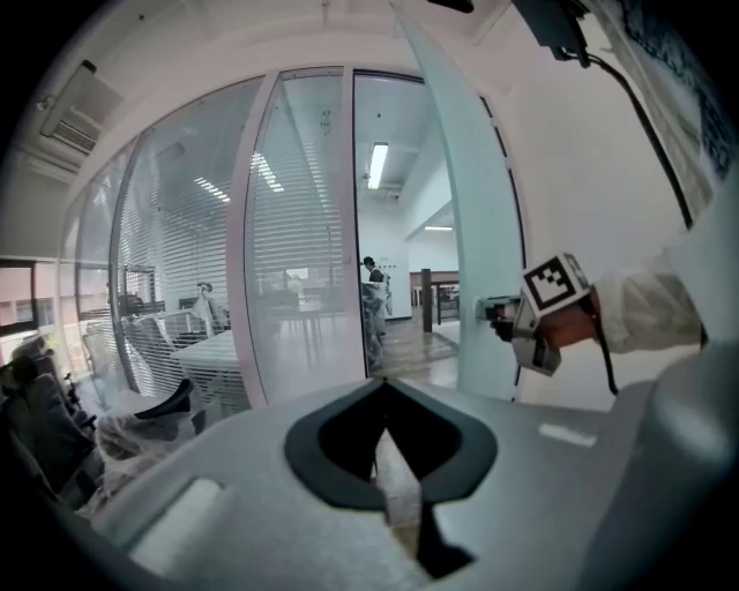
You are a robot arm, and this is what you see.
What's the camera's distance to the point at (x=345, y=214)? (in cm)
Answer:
Roughly 58.2 centimeters from the viewpoint.
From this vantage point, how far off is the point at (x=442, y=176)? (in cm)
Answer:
Somewhere near 198.4 centimeters.
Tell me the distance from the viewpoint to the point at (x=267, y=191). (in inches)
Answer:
Somewhere near 21.0 inches.
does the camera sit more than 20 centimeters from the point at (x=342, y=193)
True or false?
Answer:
true
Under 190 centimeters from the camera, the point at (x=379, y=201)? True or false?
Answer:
false
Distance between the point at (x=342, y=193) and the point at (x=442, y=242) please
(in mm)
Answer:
It's about 4029 millimeters.
